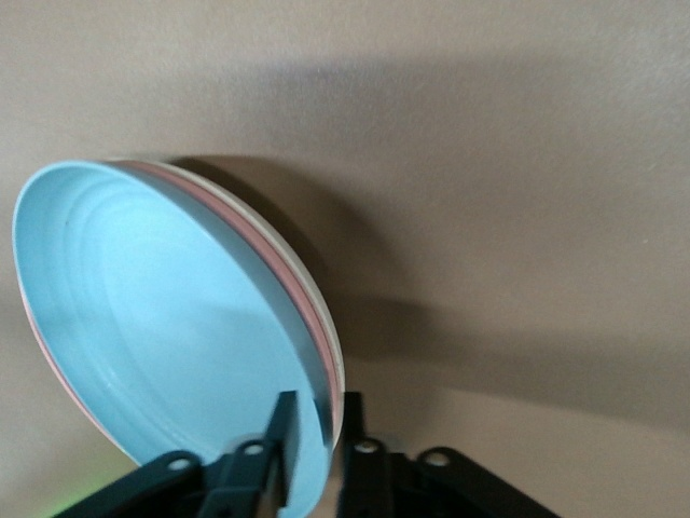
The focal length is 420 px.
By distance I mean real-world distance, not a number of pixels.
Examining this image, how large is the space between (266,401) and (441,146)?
0.474 ft

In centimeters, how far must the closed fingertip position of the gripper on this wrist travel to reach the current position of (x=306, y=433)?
2.3

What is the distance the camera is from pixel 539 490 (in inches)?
7.72

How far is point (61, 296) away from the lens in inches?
8.48

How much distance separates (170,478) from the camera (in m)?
0.103

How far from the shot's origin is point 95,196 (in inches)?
7.20

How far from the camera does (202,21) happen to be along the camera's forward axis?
0.168 meters

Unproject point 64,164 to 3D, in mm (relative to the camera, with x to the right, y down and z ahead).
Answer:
(-105, -36, 153)

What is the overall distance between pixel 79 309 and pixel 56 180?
84 millimetres

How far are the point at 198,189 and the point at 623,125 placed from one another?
0.479ft

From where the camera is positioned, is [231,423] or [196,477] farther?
[231,423]

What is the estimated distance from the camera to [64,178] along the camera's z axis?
6.57 inches

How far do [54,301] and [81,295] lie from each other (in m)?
0.013

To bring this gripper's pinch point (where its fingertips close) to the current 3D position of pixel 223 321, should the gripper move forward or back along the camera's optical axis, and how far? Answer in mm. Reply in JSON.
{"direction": "forward", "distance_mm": 36}

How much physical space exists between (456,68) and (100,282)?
7.84 inches

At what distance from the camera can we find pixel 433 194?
165 millimetres

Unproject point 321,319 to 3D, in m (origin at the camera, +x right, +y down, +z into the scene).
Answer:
(-0.010, 0.022, 0.154)

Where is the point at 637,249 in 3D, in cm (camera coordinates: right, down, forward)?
(10.2, -0.4, 14.6)

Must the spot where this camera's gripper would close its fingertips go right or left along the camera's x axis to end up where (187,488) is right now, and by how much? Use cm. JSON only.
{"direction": "left", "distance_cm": 3.0}

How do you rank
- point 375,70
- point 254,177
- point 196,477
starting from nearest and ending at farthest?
1. point 196,477
2. point 375,70
3. point 254,177

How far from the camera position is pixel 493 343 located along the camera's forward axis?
17.9cm

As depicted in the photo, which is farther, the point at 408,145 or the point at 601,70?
the point at 408,145

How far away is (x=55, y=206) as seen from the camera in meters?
0.183

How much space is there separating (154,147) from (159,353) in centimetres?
11.0

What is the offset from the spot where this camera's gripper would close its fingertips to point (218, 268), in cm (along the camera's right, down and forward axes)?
(-4.7, -5.6, 2.4)

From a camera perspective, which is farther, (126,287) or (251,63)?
(126,287)

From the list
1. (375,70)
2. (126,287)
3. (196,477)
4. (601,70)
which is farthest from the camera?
(126,287)
